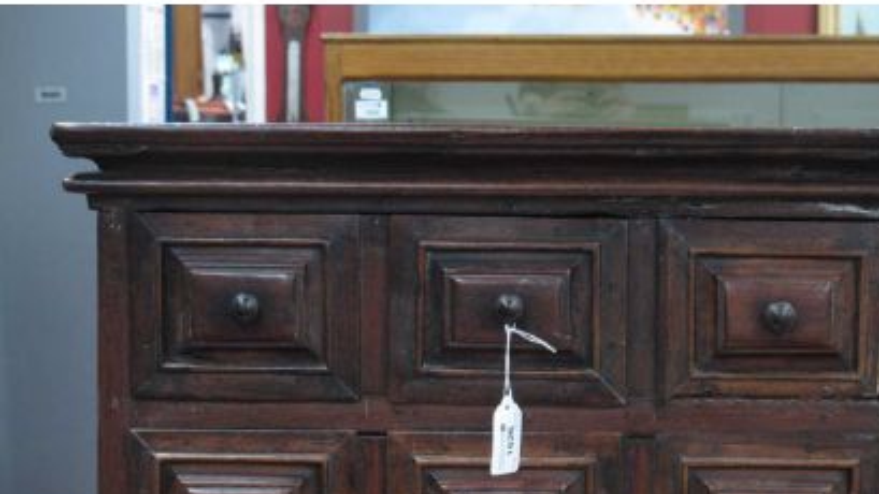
Operator: What is the depth value of the wooden table top cabinet near (628,422)? I need it in feet. Roughly is fine.
Robot: From the look of it, the wooden table top cabinet near (628,422) is 4ft from the camera.
Operator: What depth would a depth sensor at the camera report for the drawer front near (503,291)? I need it in feet. Roughly is fine.
Robot: Relative to the camera, the drawer front near (503,291) sits at a depth of 4ft.
Operator: camera to the white price tag near (510,413) distance pls
I need it in feet. Roughly is fine.
Robot: From the lens, the white price tag near (510,413) is about 4ft away.
Operator: In this picture, how far from the camera is the point at (407,426)? I need it in feet. Roughly is fine.
Robot: The distance between the camera and the point at (407,426) comes out to 4ft.
